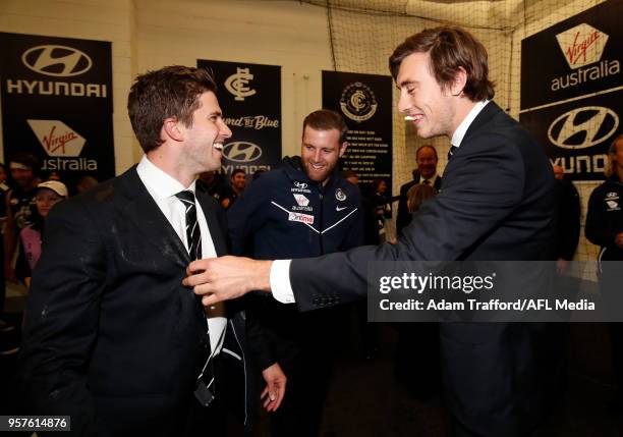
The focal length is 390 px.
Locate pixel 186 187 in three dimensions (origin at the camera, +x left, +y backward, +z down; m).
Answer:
(0.47, -1.46, -0.11)

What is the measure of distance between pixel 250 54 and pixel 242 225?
5.53 m

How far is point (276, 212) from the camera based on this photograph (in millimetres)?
2234

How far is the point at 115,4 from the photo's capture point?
575 cm

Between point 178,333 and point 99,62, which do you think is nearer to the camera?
point 178,333

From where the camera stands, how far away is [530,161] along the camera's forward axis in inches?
45.8

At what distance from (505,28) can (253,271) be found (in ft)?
27.2

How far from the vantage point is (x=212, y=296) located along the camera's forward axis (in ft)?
3.69

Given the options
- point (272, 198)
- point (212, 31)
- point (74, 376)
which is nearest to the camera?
point (74, 376)

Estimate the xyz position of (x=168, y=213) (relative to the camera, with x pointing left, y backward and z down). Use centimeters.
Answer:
(48, -131, -2)

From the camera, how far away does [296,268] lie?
1173 millimetres

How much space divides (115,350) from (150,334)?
0.10 meters

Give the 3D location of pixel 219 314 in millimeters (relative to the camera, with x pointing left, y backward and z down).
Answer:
(337, -1424, 350)

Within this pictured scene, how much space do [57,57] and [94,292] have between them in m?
5.93

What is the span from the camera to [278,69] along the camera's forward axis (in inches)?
271

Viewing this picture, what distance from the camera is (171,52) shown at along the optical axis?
21.2 feet

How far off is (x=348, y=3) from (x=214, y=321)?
24.2 ft

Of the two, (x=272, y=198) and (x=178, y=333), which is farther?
(x=272, y=198)

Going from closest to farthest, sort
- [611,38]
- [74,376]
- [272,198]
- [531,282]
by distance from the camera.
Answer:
1. [74,376]
2. [531,282]
3. [272,198]
4. [611,38]

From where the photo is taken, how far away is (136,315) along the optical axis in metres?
1.14

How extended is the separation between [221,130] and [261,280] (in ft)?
2.03

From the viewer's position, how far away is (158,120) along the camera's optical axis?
135cm
